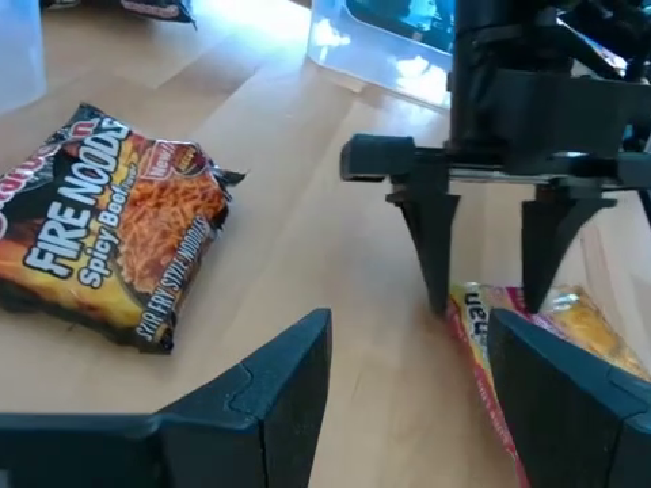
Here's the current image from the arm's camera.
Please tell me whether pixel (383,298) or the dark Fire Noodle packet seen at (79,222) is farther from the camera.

pixel (383,298)

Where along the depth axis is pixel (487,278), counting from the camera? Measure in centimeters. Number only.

31.4

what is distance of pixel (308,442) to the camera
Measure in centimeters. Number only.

8.3

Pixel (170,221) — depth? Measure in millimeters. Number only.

230

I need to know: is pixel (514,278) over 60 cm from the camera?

nope

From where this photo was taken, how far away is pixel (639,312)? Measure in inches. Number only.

13.1

